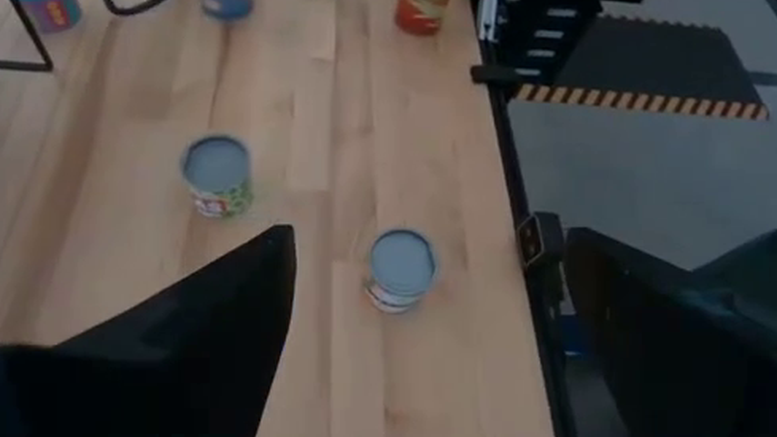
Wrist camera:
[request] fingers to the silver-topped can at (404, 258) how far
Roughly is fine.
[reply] 36 centimeters
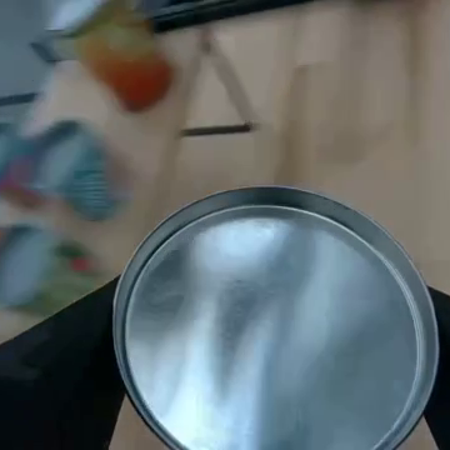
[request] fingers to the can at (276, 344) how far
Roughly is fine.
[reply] 2 centimeters
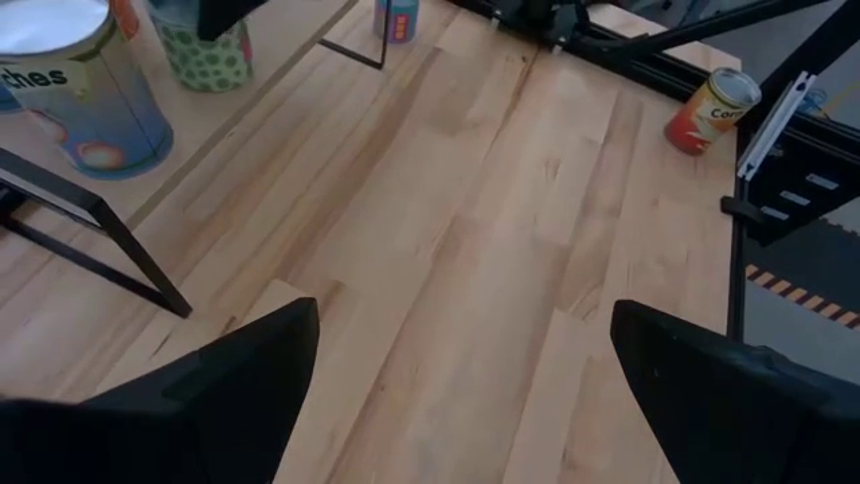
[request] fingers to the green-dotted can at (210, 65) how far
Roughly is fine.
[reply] 31 centimeters
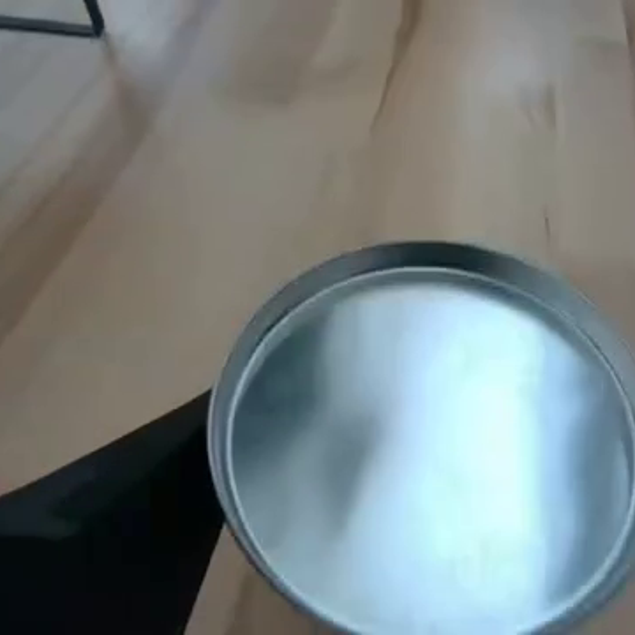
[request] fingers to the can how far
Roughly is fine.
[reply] 2 centimeters
